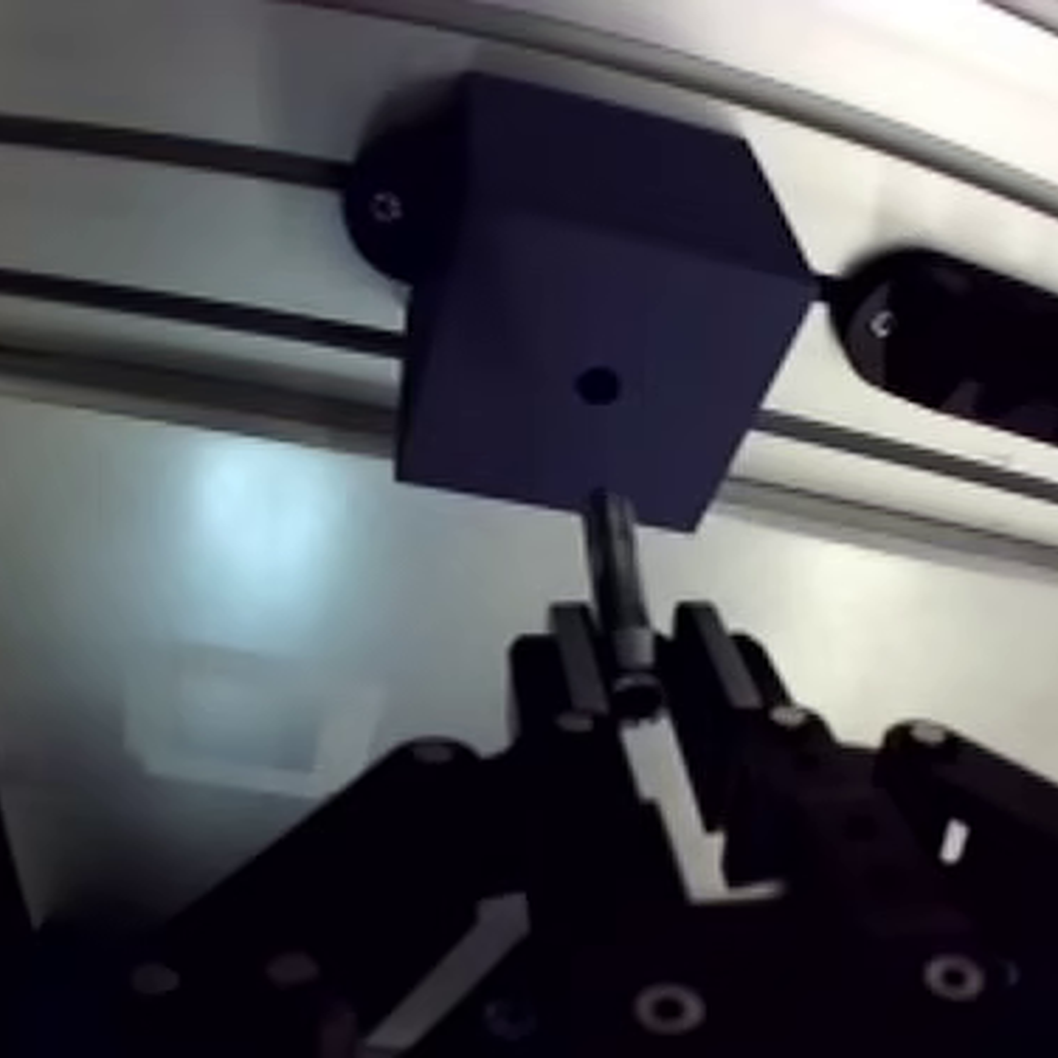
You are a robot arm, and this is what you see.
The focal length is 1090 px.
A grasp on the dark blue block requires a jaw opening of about 7.8 cm.
